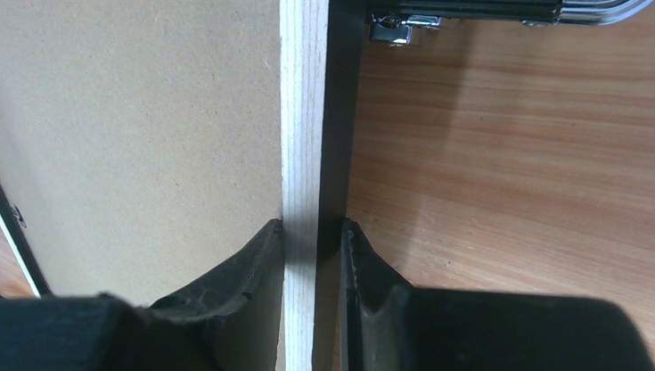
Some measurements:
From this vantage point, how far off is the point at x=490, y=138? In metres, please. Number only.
0.142

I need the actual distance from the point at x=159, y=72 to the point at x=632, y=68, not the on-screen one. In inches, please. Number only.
6.4

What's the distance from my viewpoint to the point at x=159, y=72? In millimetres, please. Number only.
150

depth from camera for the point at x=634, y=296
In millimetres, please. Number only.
135

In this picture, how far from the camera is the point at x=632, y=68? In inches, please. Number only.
4.5

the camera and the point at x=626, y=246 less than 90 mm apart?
no

